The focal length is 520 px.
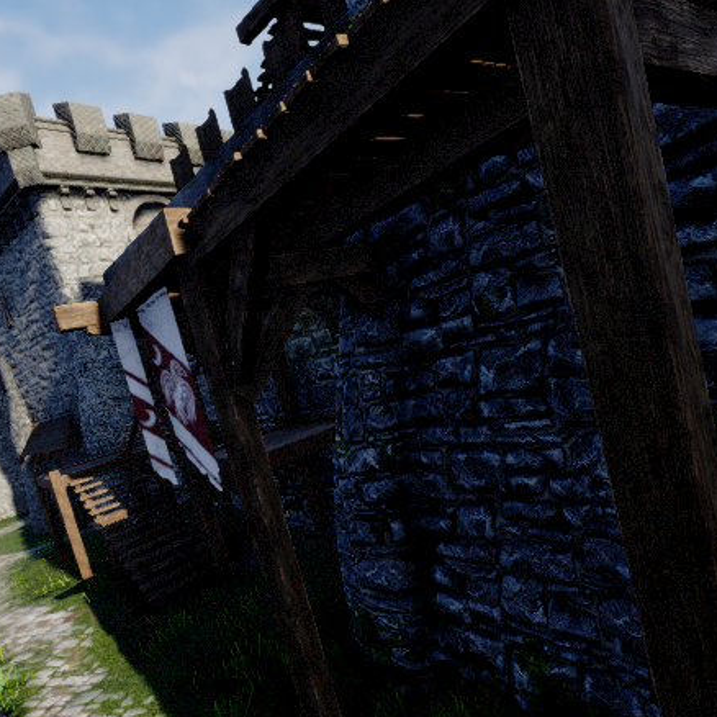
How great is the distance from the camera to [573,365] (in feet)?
15.5

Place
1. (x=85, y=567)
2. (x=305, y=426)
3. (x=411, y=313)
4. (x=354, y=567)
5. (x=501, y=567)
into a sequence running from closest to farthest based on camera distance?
(x=501, y=567) → (x=411, y=313) → (x=354, y=567) → (x=305, y=426) → (x=85, y=567)

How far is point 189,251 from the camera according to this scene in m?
4.97

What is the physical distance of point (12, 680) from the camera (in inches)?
352

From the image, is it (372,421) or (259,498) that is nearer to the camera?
(259,498)

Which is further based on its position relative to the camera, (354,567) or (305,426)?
(305,426)

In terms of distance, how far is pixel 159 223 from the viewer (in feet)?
16.6

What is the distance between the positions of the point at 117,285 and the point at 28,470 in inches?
942

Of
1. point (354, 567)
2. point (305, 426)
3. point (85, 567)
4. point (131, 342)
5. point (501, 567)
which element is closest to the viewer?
point (501, 567)

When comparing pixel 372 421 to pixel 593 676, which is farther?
pixel 372 421

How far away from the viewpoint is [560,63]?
2055 mm

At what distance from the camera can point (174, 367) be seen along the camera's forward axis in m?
7.06

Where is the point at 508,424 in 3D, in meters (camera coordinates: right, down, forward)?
(1.48, 0.67, 5.22)

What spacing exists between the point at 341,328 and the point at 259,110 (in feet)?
23.5

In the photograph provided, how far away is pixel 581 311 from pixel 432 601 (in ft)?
16.0

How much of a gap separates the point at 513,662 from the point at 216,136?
14473 mm

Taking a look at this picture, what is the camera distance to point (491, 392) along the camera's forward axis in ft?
17.6

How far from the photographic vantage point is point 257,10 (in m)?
12.8

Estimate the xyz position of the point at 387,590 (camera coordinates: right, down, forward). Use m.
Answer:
(0.36, 2.89, 6.29)

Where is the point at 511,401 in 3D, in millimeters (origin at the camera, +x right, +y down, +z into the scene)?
(1499, 444, 5207)

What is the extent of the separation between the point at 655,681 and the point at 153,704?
7446mm

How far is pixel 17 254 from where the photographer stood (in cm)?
2242

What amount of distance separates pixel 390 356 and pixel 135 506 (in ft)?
33.1
